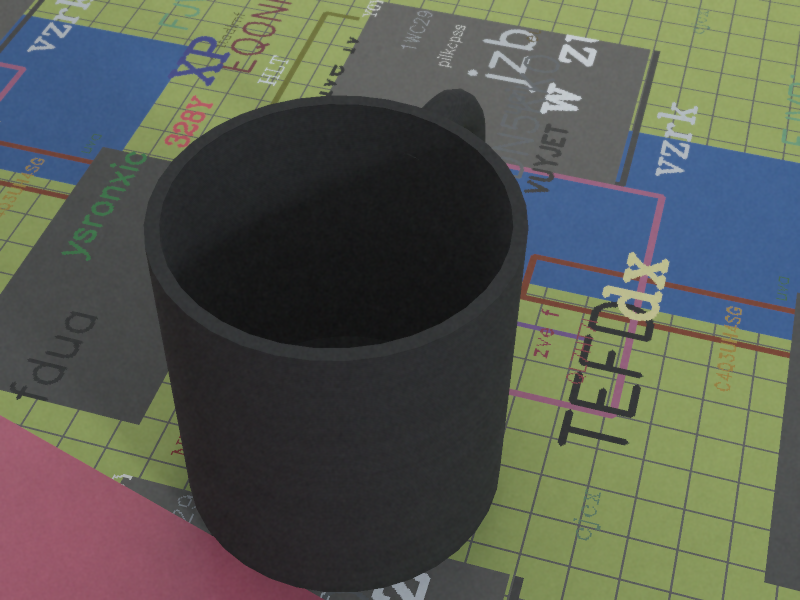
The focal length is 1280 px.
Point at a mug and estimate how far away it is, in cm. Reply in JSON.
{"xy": [340, 271], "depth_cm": 31.6}
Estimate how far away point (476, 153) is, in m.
0.269
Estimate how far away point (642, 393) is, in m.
0.328
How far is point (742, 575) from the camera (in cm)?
29.2
